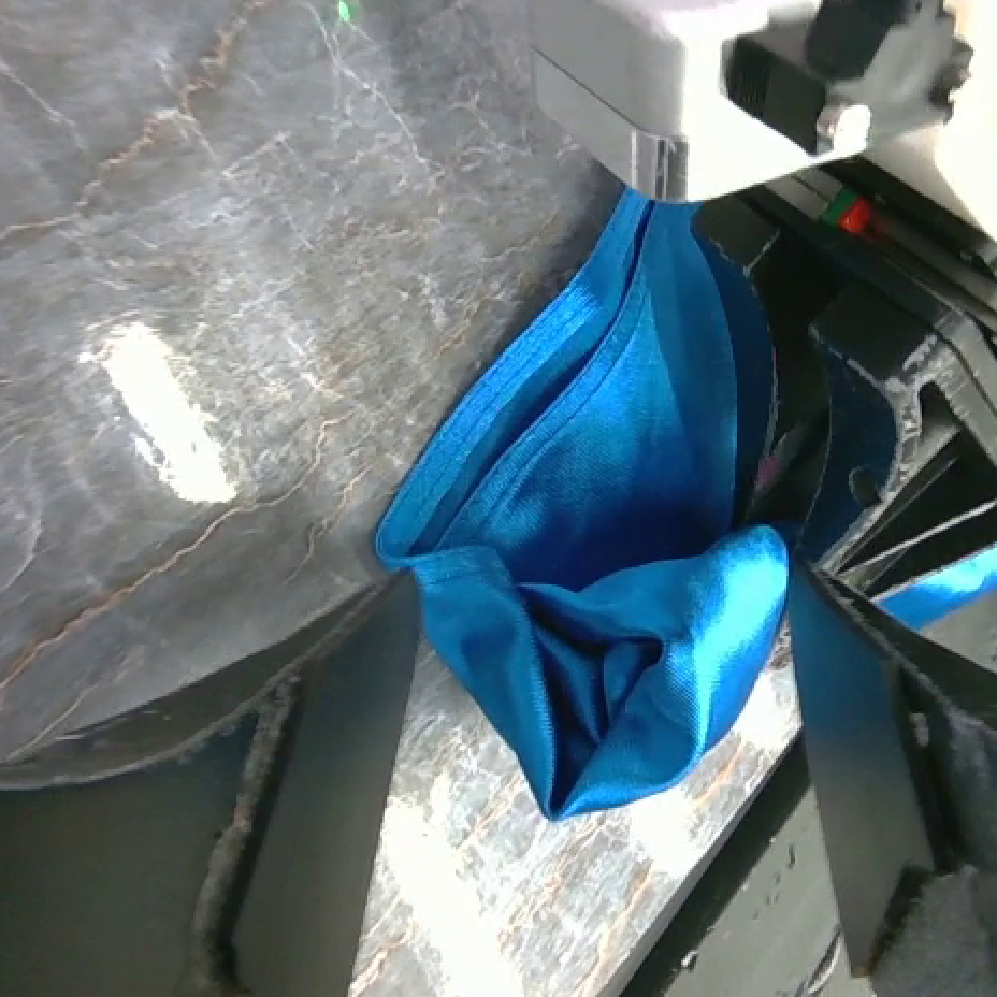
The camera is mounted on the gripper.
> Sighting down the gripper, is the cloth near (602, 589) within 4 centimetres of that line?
Yep.
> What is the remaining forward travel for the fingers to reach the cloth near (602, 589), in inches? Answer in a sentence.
Depth-wise, along the approach, the cloth near (602, 589) lies in front of the fingers by 0.5 inches.
